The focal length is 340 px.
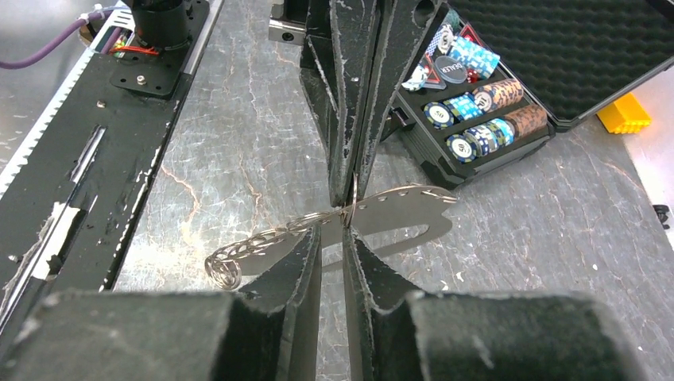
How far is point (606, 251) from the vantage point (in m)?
0.461

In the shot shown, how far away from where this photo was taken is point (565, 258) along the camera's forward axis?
17.28 inches

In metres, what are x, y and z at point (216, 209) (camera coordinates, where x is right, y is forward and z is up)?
(-0.126, 0.365, -0.019)

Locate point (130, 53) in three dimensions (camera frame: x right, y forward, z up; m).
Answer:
(-0.256, 0.426, 0.173)

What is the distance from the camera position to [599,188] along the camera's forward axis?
0.518m

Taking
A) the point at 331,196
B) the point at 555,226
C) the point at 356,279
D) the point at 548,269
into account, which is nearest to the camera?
the point at 356,279

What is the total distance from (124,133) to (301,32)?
0.994 ft

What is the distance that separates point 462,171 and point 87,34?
50.0cm

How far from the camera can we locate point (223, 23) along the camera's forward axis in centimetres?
50.7

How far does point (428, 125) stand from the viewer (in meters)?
0.416

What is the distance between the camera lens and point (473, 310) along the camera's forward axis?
3.3 cm

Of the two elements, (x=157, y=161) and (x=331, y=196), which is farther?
(x=157, y=161)

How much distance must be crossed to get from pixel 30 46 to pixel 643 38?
2.595ft

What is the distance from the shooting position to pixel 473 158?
1.368 ft

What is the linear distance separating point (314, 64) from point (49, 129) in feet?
1.139

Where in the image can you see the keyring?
(355,197)

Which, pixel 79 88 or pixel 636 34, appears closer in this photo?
pixel 79 88

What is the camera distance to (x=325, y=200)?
1.313ft
